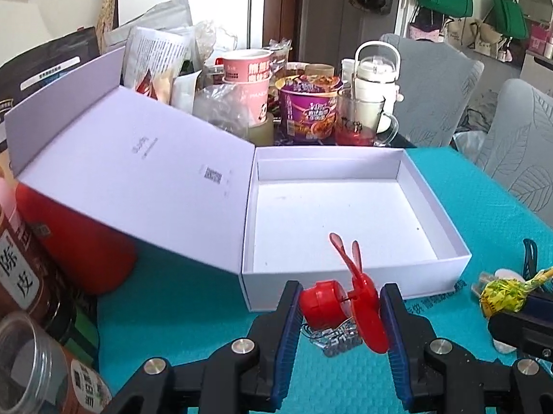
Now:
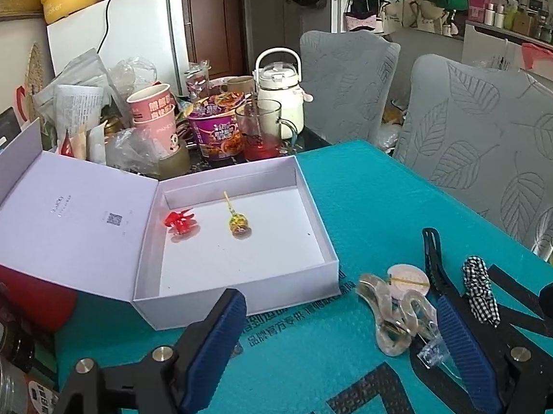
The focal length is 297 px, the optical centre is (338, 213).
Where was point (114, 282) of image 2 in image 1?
[217, 247]
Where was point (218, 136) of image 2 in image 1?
[311, 116]
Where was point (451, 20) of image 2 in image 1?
[507, 47]
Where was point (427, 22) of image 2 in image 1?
[484, 45]
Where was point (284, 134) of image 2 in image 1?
[381, 127]
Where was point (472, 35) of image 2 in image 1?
[531, 65]
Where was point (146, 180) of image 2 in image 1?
[243, 142]
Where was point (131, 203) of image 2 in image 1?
[231, 163]
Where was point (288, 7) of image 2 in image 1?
[349, 8]
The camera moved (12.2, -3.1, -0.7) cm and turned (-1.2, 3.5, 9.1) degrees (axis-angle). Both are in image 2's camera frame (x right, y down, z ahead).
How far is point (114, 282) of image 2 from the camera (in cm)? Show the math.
In image 1: (217, 247)
Lens distortion: too large to triangulate
Depth by eye ≈ 23.8 cm
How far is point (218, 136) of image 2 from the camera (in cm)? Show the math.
In image 1: (311, 116)
Lens distortion: too large to triangulate
Depth by eye ≈ 53.1 cm
